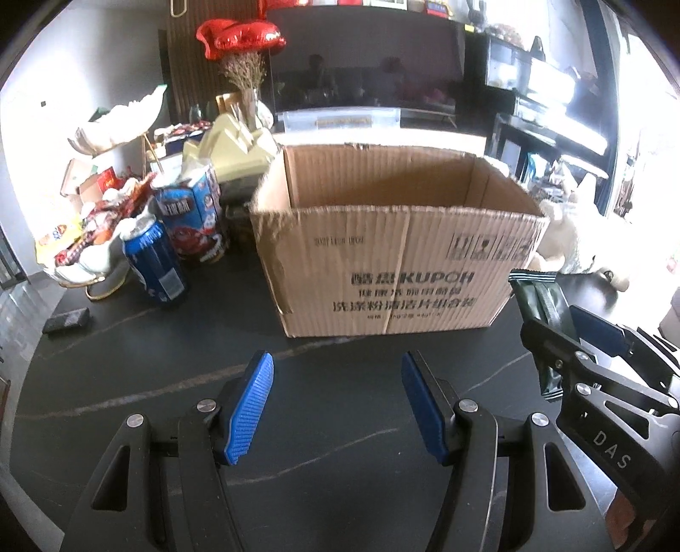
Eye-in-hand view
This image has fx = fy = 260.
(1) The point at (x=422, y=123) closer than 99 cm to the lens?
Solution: No
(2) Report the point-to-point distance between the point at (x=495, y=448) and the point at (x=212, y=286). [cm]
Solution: Approx. 34.9 cm
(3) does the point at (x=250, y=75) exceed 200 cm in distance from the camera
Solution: No
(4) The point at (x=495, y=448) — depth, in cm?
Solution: Approx. 5.2 cm
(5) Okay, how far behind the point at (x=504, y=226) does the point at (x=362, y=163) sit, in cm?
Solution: Approx. 11.1 cm
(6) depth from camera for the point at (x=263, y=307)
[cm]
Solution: Approx. 29.9 cm
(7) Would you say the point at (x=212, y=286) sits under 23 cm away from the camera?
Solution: No
